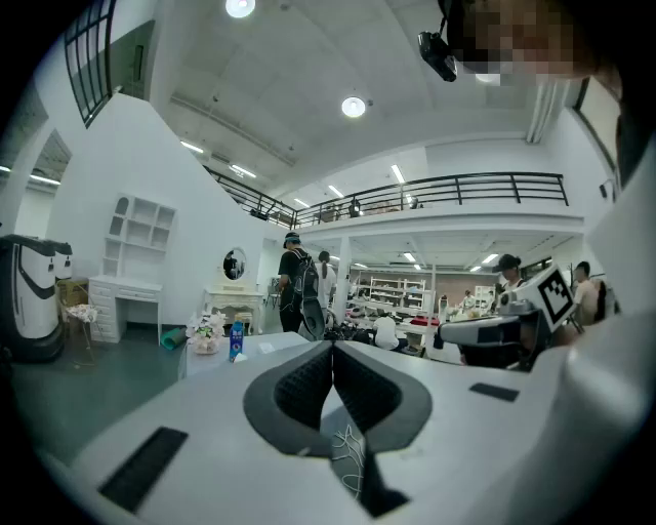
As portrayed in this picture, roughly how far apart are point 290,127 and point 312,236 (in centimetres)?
402.7

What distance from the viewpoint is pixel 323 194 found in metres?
7.752

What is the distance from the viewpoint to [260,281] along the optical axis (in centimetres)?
575.2

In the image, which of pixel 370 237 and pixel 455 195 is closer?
pixel 455 195

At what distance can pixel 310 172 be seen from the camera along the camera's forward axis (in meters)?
5.565

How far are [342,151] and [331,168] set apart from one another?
705 millimetres

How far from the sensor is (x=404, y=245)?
468.3 centimetres

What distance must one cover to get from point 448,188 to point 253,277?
4.672 metres

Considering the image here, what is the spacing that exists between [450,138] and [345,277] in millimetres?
4461

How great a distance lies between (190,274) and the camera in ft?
6.624

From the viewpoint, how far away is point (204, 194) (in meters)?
2.135

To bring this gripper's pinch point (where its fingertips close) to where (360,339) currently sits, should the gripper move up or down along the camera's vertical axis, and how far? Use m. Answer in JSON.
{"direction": "down", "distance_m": 1.279}

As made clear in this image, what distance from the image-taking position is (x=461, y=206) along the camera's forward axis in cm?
236.4

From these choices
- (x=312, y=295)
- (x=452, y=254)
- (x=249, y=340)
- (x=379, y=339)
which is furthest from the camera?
(x=452, y=254)

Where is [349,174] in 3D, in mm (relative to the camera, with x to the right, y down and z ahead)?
(770, -3778, 6080)

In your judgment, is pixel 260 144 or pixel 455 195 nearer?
pixel 455 195

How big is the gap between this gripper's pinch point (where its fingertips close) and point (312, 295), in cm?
170.1

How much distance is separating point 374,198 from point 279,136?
4.352 m

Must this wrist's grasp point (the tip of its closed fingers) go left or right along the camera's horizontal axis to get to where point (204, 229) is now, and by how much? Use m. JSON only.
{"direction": "left", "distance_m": 2.180}

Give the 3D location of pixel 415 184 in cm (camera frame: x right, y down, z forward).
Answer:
(204.0, -190.7, 323.0)

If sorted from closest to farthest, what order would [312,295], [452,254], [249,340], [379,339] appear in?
[249,340] < [312,295] < [379,339] < [452,254]

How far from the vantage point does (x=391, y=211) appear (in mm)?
3764

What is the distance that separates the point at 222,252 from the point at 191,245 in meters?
0.581

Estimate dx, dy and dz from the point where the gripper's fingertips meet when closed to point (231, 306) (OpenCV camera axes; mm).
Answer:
(-1686, 673, 2184)

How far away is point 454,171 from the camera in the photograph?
9.051 ft

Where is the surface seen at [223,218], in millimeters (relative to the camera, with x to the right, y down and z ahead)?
(-1985, -819, 2485)

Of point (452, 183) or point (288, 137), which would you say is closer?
point (452, 183)
